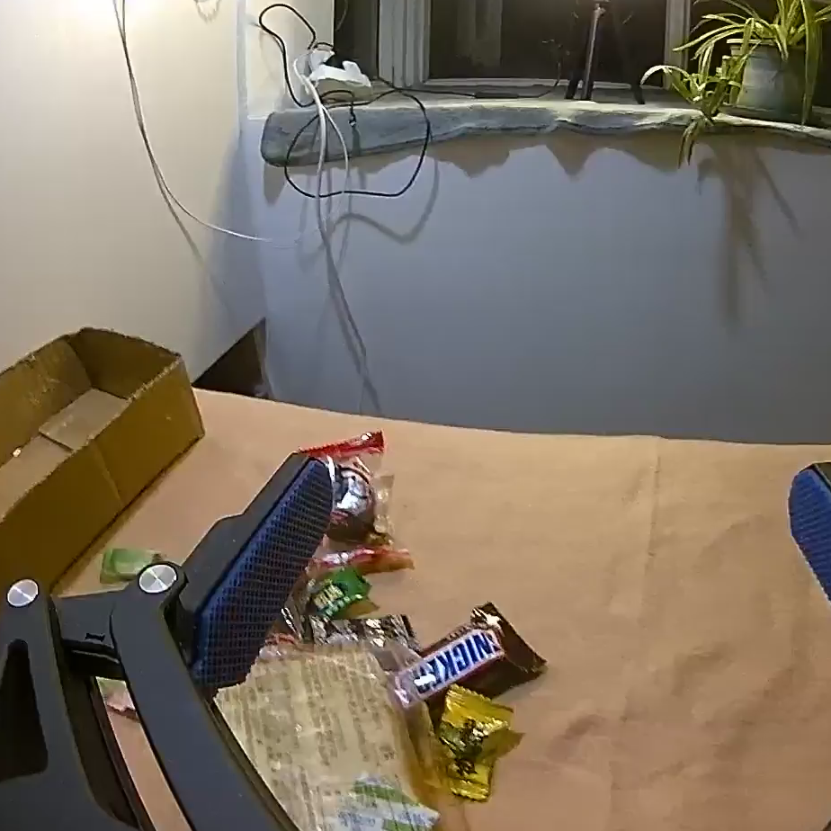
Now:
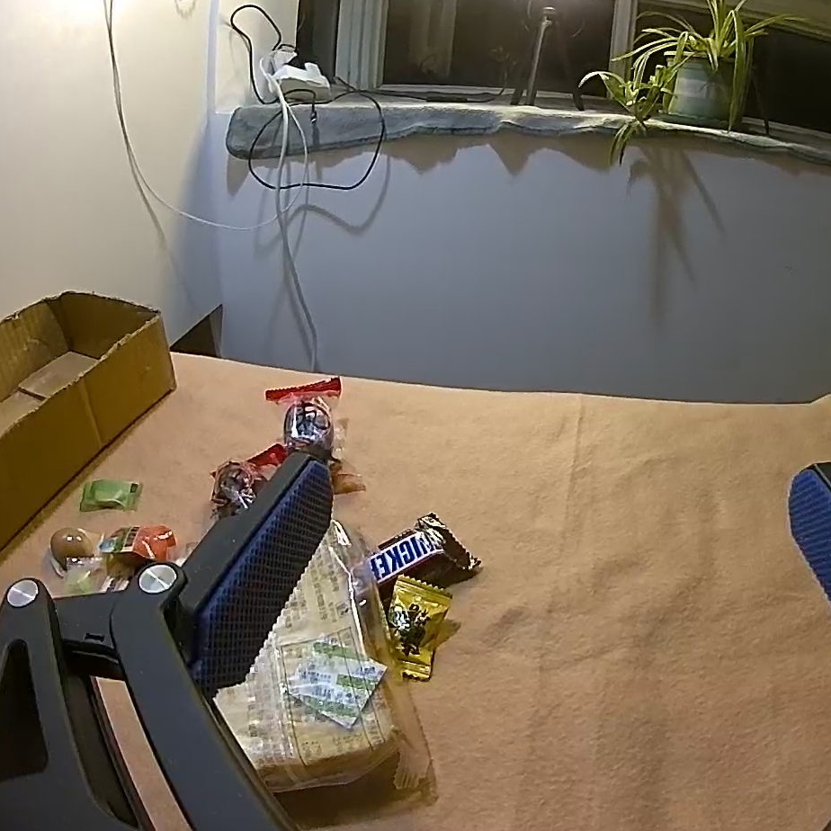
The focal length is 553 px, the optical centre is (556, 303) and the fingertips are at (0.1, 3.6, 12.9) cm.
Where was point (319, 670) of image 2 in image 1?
[361, 813]
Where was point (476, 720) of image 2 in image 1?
out of view
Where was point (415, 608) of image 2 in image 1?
[471, 724]
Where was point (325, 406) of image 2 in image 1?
[365, 469]
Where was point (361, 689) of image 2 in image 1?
out of view
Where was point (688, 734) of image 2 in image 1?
out of view
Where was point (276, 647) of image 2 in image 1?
[311, 783]
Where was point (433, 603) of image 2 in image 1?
[492, 718]
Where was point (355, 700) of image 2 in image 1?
out of view
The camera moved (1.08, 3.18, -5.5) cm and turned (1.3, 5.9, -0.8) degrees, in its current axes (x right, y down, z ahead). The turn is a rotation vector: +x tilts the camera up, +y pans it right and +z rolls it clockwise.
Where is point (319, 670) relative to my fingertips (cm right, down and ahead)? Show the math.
Same point in image 1: (361, 813)
Lens distortion: too large to triangulate
Estimated depth ≈ 15.5 cm
Right of the camera ≈ -8.6 cm
Down from the camera ≈ 13.4 cm
Offset = (right, down, depth) − fingertips = (-8.6, 13.4, 15.5) − (0.1, 3.6, 12.9) = (-8.7, 9.8, 2.6) cm
Between the fingers? no
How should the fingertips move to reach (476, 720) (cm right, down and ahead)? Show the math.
Same point in image 1: out of view, so can't triangulate
Estimated depth ≈ 17.7 cm
Right of the camera ≈ -3.3 cm
Down from the camera ≈ 17.1 cm
Offset = (right, down, depth) − fingertips = (-3.3, 17.1, 17.7) − (0.1, 3.6, 12.9) = (-3.4, 13.5, 4.8) cm
Between the fingers? no
